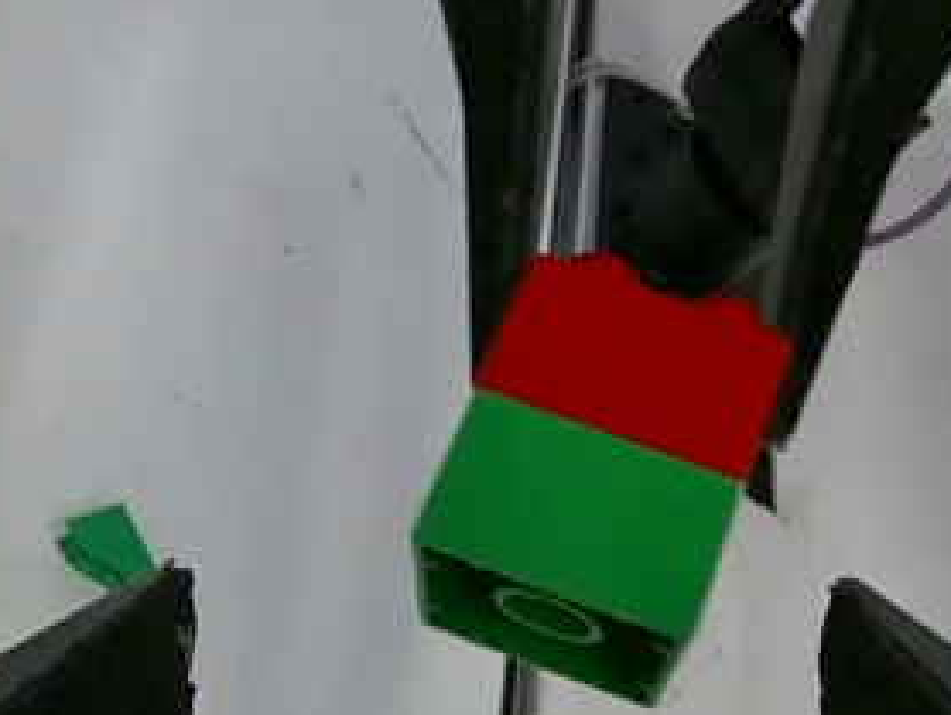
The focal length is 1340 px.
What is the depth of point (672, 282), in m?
0.598
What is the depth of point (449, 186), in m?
0.582
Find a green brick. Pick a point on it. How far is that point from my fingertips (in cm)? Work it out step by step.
Where the fingertips would meet: pixel (499, 602), depth ≈ 14.9 cm
Green brick: pixel (569, 545), depth ≈ 14.3 cm
Ahead = object depth - fingertip depth = 14.3 - 14.9 = -0.6 cm
Right of the fingertips ≈ 0.8 cm
Down from the fingertips ≈ -0.7 cm
Total distance = sqrt(ahead^2 + right^2 + down^2) = sqrt((-0.6)^2 + 0.8^2 + (-0.7)^2) = 1.2 cm
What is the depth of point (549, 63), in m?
0.152
